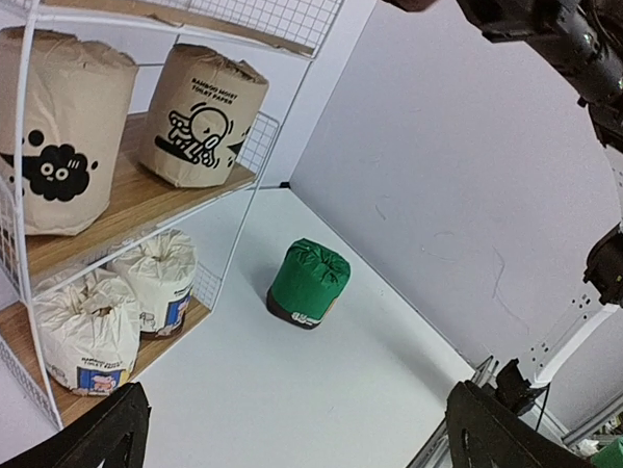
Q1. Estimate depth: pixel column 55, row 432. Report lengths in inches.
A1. The distance between the lens and pixel column 55, row 432 is 11.1 inches.

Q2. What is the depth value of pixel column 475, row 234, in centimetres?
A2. Pixel column 475, row 234 sits 73.4 centimetres from the camera.

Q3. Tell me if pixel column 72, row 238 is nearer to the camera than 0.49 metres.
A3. yes

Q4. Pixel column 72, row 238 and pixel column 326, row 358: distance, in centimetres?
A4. A string stretched from pixel column 72, row 238 to pixel column 326, row 358 would measure 45.5 centimetres.

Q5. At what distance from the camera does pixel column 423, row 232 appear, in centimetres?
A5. Pixel column 423, row 232 sits 81.6 centimetres from the camera.

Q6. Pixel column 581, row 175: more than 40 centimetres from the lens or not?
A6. yes

